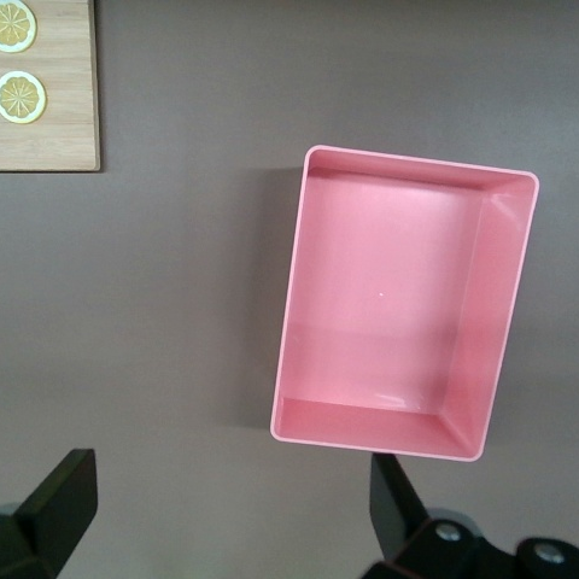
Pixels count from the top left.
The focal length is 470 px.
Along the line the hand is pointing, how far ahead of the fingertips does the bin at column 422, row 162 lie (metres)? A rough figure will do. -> 0.33 metres
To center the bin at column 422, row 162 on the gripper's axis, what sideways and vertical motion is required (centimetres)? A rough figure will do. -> 17 centimetres to the right; 16 centimetres up
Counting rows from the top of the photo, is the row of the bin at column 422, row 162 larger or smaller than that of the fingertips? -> smaller
